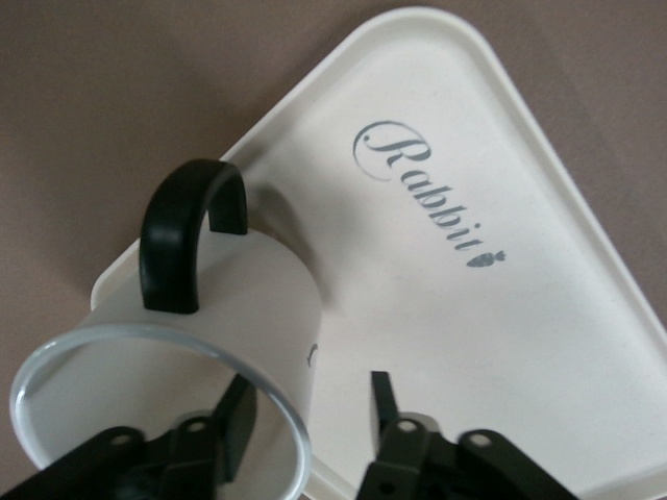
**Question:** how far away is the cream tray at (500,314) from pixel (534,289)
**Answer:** Close to 20 mm.

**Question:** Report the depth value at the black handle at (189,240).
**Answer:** I'd say 111 mm.

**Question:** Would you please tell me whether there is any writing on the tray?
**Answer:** Yes, there is writing on the tray.

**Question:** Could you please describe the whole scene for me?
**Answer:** A pale tray with rounded corners and grey decorative lettering lies on a plain brownish surface. A white mug with a black handle is at the left, overlapping the tray in the view. Two black gripper fingers reach in from the bottom edge, one of them in front of the mug's opening.

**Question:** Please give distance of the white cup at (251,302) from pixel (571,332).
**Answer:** They're about 164 mm apart.

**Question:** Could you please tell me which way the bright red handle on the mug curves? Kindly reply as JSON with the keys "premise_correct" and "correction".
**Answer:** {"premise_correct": false, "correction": "The mug's handle is black, not bright red."}

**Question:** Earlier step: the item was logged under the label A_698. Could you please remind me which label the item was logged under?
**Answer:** It was A_698.

